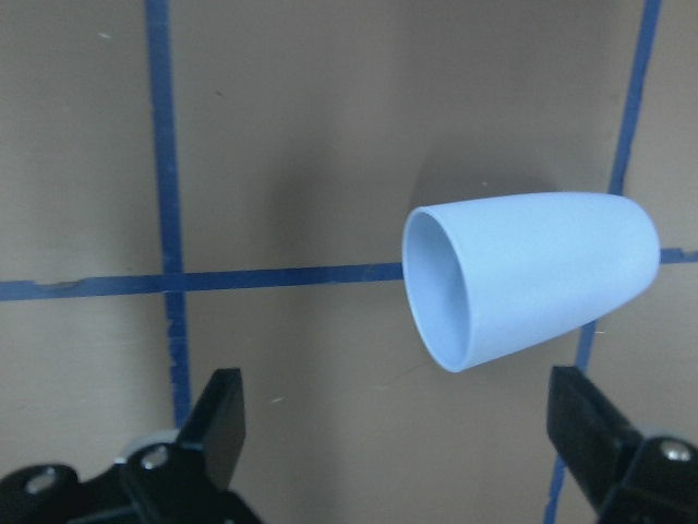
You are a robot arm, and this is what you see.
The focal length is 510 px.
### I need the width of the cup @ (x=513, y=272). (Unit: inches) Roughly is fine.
about 3 inches

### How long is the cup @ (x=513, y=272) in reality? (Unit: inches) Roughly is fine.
about 5 inches

